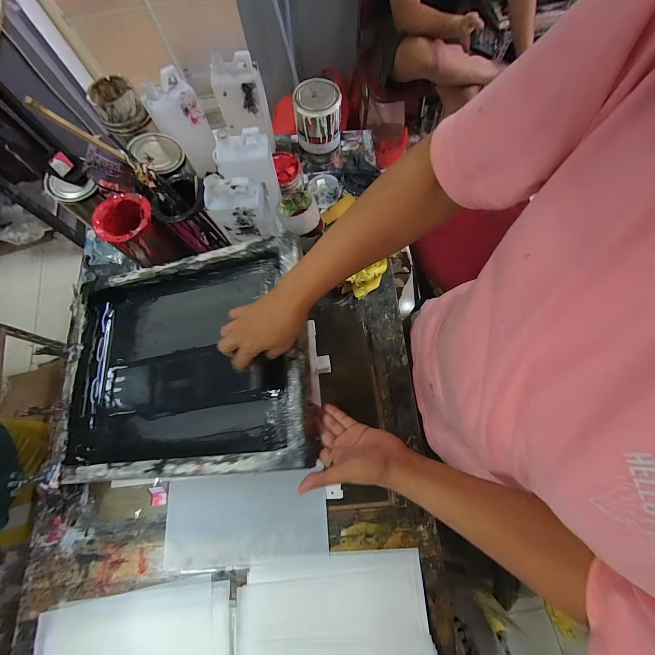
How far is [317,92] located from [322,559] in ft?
3.110

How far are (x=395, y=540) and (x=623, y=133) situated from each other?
613 millimetres

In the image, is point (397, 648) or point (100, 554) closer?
point (397, 648)

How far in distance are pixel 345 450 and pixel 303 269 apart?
0.849ft

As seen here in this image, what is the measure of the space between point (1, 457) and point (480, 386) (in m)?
0.859

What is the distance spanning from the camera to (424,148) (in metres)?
0.307

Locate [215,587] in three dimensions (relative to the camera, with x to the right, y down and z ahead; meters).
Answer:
(-0.195, 0.452, 0.511)

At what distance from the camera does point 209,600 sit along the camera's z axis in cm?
50.2

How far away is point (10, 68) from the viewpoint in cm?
136.0

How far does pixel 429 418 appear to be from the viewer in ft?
1.859

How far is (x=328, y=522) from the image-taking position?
21.27 inches

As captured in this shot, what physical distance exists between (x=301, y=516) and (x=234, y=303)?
42.2 cm

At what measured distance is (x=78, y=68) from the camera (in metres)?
1.610

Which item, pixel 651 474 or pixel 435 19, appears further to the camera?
pixel 435 19

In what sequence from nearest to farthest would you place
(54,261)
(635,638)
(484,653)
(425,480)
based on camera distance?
1. (635,638)
2. (425,480)
3. (484,653)
4. (54,261)

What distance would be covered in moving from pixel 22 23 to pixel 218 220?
1875 millimetres

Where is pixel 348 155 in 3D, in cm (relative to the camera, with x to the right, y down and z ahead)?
(5.6, -46.1, 78.5)

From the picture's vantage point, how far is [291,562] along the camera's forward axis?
0.522 metres

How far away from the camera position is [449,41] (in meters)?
1.087

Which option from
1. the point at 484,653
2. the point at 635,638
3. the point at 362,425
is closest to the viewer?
the point at 635,638

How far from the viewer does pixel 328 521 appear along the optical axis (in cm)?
54.0

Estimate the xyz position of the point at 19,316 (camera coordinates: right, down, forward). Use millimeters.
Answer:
(-1646, -56, 1571)

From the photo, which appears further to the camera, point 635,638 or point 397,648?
point 397,648
